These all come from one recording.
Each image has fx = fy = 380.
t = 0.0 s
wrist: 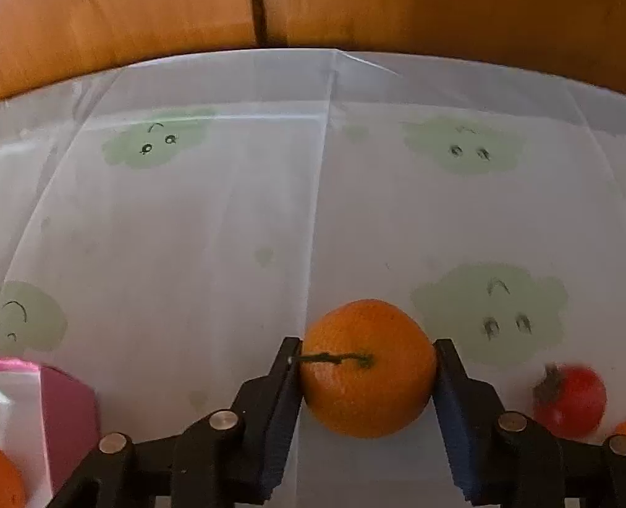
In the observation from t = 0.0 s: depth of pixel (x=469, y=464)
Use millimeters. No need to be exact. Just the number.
63
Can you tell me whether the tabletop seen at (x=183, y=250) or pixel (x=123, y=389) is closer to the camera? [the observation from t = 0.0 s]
pixel (x=123, y=389)
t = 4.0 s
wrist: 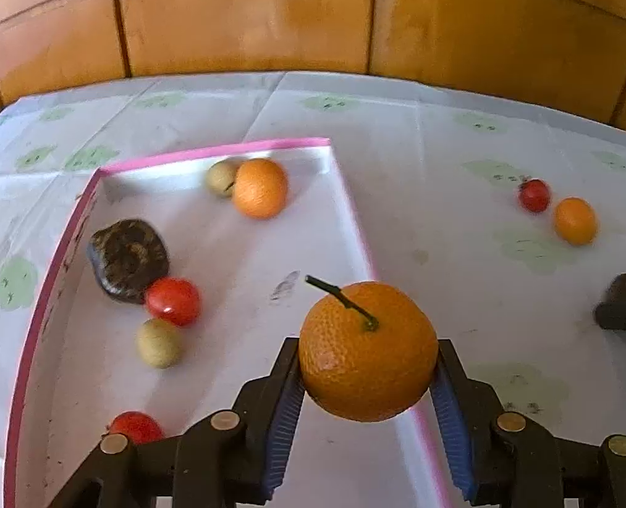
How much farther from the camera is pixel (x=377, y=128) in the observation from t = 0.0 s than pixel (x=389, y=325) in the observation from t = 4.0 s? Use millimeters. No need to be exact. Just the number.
90
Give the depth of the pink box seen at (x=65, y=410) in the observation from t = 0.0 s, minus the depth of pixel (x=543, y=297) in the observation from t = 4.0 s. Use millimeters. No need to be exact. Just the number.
-117
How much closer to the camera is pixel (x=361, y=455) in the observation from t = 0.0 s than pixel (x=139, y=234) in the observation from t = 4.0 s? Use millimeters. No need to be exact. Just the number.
89
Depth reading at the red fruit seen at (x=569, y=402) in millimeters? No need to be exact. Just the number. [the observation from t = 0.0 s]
95
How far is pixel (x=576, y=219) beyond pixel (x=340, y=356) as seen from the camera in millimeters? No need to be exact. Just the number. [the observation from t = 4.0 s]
138
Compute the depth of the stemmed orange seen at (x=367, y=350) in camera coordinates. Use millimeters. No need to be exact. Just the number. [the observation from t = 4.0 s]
94
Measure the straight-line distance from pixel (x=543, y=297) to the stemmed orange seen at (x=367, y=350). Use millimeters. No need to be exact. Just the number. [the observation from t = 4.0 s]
178
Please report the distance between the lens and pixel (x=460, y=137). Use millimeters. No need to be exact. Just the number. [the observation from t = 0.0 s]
184
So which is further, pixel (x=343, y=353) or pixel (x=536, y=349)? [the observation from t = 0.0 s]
pixel (x=536, y=349)
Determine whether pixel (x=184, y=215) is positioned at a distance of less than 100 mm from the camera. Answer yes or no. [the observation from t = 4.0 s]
no
